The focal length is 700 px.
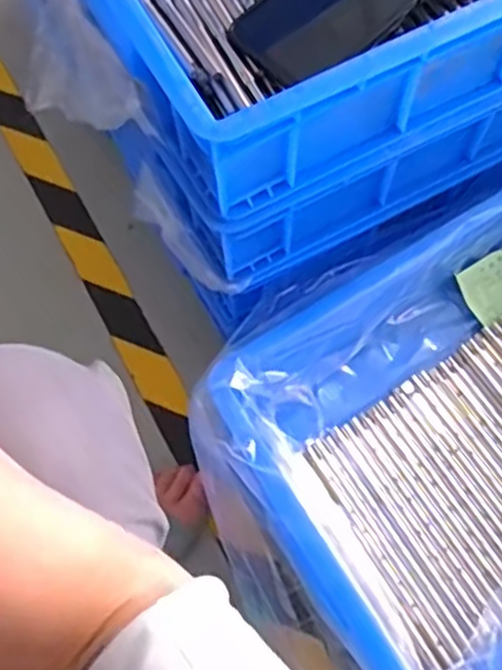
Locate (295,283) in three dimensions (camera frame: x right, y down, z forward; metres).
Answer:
(0.041, -0.047, 0.623)

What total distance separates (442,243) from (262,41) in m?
0.232

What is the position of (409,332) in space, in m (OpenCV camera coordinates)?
(0.151, -0.003, 0.660)

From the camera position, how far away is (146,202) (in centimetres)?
57.9

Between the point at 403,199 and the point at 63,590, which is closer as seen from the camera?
the point at 63,590

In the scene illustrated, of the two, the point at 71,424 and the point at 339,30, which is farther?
the point at 339,30

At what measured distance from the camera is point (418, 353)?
2.154 feet

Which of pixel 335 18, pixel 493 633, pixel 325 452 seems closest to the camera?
pixel 335 18

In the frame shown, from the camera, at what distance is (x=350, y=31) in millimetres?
454

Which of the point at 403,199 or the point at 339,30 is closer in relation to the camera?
the point at 339,30

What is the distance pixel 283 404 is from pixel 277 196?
0.224 meters

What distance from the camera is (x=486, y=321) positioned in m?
0.664

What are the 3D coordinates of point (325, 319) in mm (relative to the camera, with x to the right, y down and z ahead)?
(60, -13, 563)

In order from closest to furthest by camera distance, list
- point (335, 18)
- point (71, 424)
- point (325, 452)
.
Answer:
point (71, 424)
point (335, 18)
point (325, 452)

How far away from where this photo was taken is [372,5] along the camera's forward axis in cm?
45.6

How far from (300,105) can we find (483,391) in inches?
14.26

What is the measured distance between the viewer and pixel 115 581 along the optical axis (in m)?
0.242

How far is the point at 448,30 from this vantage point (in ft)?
1.330

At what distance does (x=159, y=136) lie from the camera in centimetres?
49.6

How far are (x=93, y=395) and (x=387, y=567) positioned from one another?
1.118 feet

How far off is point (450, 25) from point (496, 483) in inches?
15.46

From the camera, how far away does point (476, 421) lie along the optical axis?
0.639 meters

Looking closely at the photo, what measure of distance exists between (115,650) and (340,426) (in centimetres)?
42.7
